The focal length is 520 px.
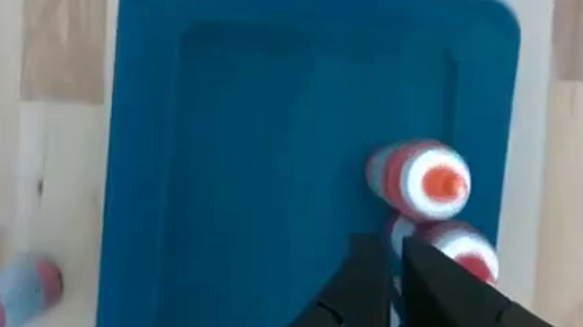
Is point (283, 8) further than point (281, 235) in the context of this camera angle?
No

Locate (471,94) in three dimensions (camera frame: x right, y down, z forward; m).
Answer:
(0.101, -0.038, 0.281)

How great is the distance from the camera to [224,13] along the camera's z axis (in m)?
0.30

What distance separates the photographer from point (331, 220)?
31.3cm

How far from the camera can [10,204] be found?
0.32m

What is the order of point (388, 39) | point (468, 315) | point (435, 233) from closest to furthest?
1. point (468, 315)
2. point (435, 233)
3. point (388, 39)

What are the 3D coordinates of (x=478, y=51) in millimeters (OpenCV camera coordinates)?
(100, -60, 269)

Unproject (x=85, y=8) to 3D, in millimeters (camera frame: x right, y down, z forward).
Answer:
(-117, -89, 310)

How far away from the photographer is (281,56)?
0.31 meters

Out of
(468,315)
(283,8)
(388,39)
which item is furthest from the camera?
(388,39)

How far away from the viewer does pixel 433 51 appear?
30.2 cm

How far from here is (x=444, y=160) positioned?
211 mm

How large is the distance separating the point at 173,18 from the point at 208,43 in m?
0.03

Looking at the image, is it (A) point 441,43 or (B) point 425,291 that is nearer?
(B) point 425,291

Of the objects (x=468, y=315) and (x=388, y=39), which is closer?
(x=468, y=315)

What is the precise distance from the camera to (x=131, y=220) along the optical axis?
0.896 ft

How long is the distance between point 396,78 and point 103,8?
175 millimetres

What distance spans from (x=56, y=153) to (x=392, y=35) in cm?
20.6

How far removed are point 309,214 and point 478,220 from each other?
10.1 cm

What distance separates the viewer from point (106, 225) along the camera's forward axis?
24.5 cm

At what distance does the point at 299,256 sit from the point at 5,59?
203 millimetres

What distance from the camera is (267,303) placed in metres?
0.32

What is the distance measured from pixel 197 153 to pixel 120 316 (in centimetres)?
9.8
